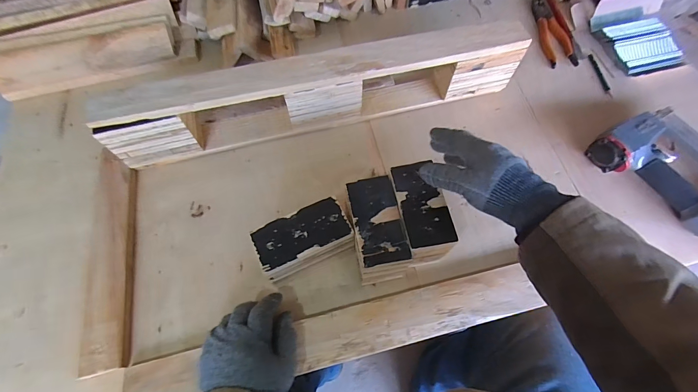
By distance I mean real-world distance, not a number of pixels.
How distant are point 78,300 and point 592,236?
60.8cm

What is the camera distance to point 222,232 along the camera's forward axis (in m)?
0.507

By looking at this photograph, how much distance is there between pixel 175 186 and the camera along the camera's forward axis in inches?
21.27

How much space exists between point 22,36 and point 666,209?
3.678ft

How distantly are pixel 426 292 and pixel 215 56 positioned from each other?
0.589 meters

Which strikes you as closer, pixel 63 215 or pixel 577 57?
pixel 63 215

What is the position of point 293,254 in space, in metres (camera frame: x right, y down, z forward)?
(-0.067, 0.070, 0.401)

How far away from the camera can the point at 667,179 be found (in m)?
0.501

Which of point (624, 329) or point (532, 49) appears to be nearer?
point (624, 329)

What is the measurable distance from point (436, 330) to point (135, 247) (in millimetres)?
441

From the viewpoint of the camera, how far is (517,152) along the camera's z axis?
1.840 ft

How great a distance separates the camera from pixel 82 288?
45.8 cm

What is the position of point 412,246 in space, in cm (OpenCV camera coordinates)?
(7.6, 6.0, 40.0)

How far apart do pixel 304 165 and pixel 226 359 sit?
30.2 cm

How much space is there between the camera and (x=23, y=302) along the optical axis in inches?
18.19

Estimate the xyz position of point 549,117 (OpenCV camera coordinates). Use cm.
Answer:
(35.1, -13.8, 58.6)

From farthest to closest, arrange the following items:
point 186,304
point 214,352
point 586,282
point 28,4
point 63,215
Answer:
1. point 28,4
2. point 63,215
3. point 186,304
4. point 214,352
5. point 586,282

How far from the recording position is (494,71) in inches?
21.75

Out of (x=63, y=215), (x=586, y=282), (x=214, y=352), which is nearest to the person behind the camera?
(x=586, y=282)

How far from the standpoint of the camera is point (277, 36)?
0.629m

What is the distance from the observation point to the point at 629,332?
0.872 ft

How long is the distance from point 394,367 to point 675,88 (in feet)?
2.936

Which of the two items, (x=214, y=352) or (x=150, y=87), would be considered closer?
(x=214, y=352)
